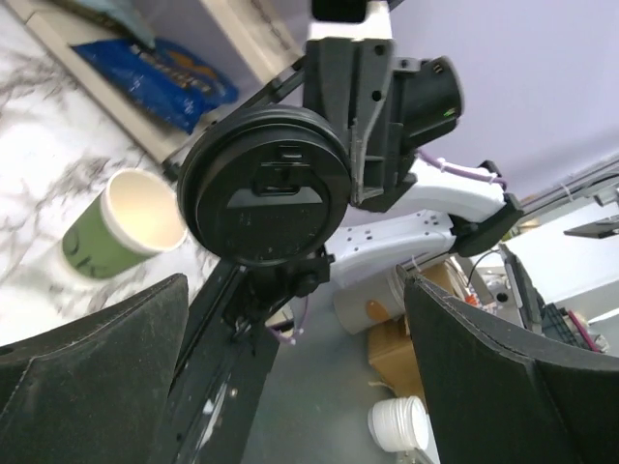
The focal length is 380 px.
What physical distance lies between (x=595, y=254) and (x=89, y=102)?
9.975 feet

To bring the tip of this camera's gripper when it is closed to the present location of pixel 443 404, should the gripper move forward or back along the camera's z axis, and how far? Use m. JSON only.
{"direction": "back", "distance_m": 0.043}

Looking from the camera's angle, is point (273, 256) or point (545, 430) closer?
point (545, 430)

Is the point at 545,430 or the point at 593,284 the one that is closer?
the point at 545,430

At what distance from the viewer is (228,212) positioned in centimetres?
17.6

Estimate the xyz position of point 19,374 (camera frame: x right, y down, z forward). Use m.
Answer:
(-0.050, 0.024, 0.064)

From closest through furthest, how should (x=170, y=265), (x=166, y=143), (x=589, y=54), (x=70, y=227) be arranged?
(x=70, y=227), (x=170, y=265), (x=166, y=143), (x=589, y=54)

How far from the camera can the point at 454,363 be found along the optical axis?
0.098 metres

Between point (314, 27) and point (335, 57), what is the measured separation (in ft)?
0.126

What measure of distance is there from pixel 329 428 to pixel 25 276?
48.7 centimetres

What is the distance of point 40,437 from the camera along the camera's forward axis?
0.228 feet

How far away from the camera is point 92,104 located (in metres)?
0.515

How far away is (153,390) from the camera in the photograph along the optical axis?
0.116m

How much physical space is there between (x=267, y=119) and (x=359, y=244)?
404mm

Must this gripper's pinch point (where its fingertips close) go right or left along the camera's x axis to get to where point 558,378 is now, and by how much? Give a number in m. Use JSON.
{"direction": "right", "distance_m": 0.043}

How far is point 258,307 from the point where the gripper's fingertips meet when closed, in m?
0.457

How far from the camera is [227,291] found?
1.876ft

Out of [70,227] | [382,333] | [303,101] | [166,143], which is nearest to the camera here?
[303,101]

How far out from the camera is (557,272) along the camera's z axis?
264.0 cm

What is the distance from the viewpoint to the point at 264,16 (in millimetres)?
592

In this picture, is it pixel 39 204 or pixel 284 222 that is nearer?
pixel 284 222

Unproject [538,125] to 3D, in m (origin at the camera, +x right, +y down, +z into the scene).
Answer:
(0.430, -0.212, 0.713)

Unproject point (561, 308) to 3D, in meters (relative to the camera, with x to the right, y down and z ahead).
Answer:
(1.754, 0.508, 2.637)

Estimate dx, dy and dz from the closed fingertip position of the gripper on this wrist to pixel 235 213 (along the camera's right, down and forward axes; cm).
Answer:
(-2.9, -3.0, 2.8)

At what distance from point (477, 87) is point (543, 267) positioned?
241.1cm

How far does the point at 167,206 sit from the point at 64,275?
0.122 metres

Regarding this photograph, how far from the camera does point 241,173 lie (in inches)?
6.49
